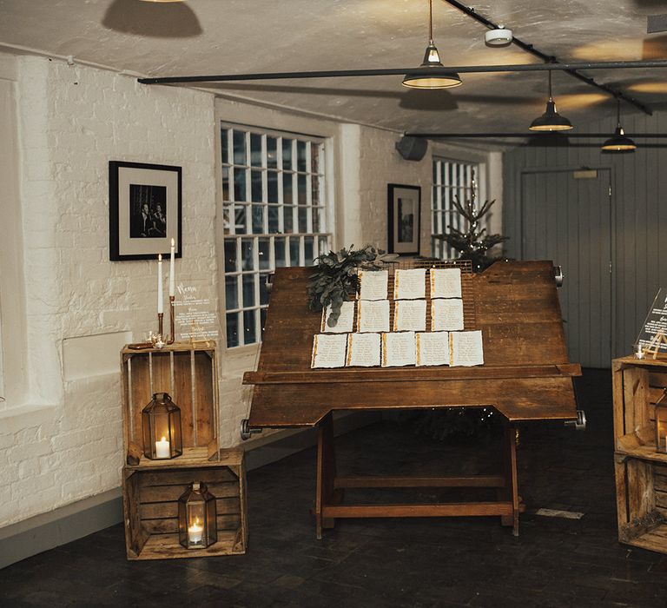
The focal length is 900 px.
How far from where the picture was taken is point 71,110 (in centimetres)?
533

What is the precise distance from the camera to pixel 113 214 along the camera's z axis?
5.61 meters

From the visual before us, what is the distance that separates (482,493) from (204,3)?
11.6ft

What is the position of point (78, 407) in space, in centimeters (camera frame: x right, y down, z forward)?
(-154, 63, 541)

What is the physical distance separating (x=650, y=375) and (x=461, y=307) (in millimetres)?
1149

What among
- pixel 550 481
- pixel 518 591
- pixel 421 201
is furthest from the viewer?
pixel 421 201

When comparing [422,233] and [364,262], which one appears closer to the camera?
[364,262]

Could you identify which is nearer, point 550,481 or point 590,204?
point 550,481

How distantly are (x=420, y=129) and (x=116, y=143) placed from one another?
4213 mm

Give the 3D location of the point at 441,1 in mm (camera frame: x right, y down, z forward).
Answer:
(653, -1827, 5410)

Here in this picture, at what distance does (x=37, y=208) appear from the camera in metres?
5.20

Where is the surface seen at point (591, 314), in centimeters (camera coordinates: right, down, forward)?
(321, 14, 1115)

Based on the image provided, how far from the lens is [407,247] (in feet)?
30.4

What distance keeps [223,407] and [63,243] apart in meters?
1.93

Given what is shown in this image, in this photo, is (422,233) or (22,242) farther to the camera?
(422,233)

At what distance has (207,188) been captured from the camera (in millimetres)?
6457

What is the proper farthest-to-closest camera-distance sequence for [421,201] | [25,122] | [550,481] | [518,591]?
[421,201]
[550,481]
[25,122]
[518,591]

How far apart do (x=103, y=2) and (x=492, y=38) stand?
229 cm

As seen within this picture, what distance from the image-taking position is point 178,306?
632cm

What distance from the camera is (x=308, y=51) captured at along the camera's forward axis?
6.11 m

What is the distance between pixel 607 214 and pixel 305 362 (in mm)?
6948

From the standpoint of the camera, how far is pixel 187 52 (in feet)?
18.5

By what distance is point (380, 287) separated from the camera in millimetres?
5504
